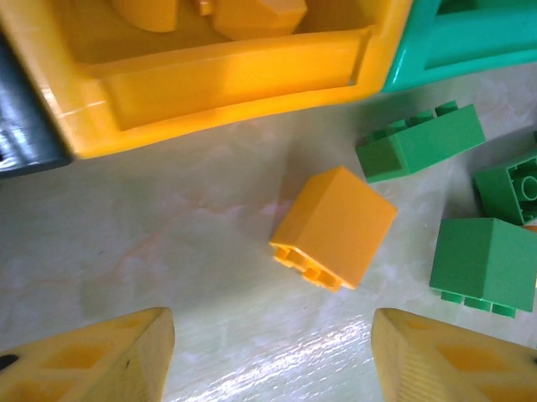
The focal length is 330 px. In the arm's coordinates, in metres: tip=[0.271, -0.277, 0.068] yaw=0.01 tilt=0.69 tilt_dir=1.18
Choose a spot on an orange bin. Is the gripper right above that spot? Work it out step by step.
Orange bin: at (123, 87)
Where the gripper would land: (235, 280)
Offset right in the image ~ -0.044 m
Offset up in the image ~ 0.062 m
Image right, in the arm's axes = (cos(yaw), sin(yaw)) = (cos(0.01), sin(0.01)) = (1.000, 0.010)
Image up, in the arm's axes = (-sin(yaw), cos(yaw)) = (-0.010, 1.000)
Move = offset right * image right + offset up * image up = -0.044 * (1.000, 0.010) + 0.062 * (-0.010, 1.000) = (-0.045, 0.062) m
Target = tip + move = (0.271, -0.277) + (-0.045, 0.062) = (0.226, -0.215) m
Length of the move = sqrt((-0.045)**2 + 0.062**2) = 0.077 m
Lined up (within 0.02 m)? 0.077 >= 0.02, so no
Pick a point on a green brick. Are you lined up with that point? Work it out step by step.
Green brick: at (413, 144)
Where the gripper would land: (235, 280)
Offset right in the image ~ 0.071 m
Offset up in the image ~ 0.060 m
Image right, in the arm's axes = (cos(yaw), sin(yaw)) = (cos(0.01), sin(0.01)) = (1.000, 0.010)
Image up, in the arm's axes = (-sin(yaw), cos(yaw)) = (-0.010, 1.000)
Move = offset right * image right + offset up * image up = 0.071 * (1.000, 0.010) + 0.060 * (-0.010, 1.000) = (0.070, 0.061) m
Target = tip + move = (0.271, -0.277) + (0.070, 0.061) = (0.341, -0.216) m
Length of the move = sqrt(0.070**2 + 0.061**2) = 0.093 m
Lined up (within 0.02 m)? 0.093 >= 0.02, so no
